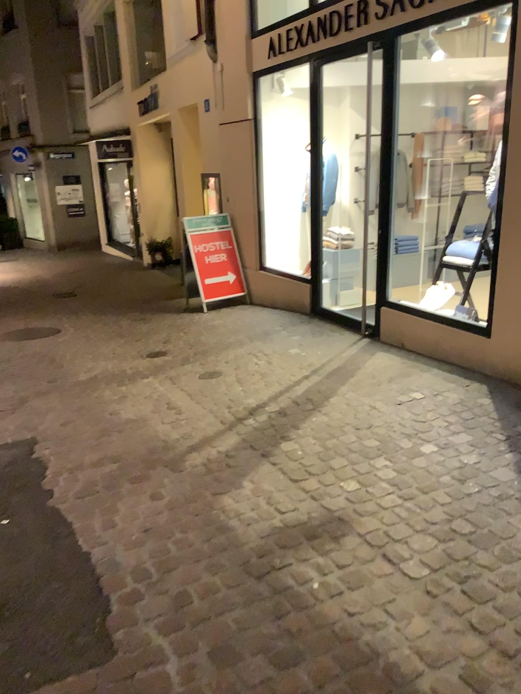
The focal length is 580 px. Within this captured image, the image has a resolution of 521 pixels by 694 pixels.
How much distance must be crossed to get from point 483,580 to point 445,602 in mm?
188

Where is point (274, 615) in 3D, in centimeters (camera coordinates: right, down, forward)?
(5, 93, 194)

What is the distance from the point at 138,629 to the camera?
190 cm

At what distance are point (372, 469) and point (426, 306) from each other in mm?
2242

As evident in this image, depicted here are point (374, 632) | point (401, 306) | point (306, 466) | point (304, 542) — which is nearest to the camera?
point (374, 632)

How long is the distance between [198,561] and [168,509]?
17.3 inches

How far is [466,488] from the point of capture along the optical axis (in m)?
2.67

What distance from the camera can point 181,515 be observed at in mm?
2594

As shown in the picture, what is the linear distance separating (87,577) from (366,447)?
160cm

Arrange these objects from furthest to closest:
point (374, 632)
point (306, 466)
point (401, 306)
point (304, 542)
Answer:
1. point (401, 306)
2. point (306, 466)
3. point (304, 542)
4. point (374, 632)

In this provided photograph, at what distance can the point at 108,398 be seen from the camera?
13.7 feet

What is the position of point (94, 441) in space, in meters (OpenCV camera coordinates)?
(-0.98, 0.61, 3.43)

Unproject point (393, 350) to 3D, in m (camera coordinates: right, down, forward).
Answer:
(1.13, 0.09, 4.86)

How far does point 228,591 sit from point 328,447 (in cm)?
126

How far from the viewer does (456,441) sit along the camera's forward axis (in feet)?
10.3

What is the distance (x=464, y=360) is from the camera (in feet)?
14.1

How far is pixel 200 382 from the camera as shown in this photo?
4.41 meters

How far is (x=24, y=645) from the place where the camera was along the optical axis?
1.87 m

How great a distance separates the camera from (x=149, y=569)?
221 centimetres

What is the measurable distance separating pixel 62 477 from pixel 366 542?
1616mm

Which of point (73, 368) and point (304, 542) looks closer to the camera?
point (304, 542)

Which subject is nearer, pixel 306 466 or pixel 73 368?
pixel 306 466

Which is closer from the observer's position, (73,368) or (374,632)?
(374,632)
